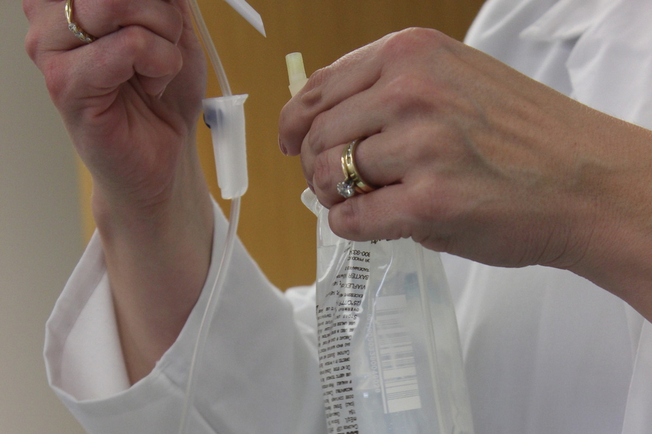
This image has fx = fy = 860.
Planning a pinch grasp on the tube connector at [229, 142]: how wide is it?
0.014m
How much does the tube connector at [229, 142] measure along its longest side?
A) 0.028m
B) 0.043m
B
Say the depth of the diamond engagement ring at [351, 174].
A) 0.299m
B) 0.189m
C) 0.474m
A
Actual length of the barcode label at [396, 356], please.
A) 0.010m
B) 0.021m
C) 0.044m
C
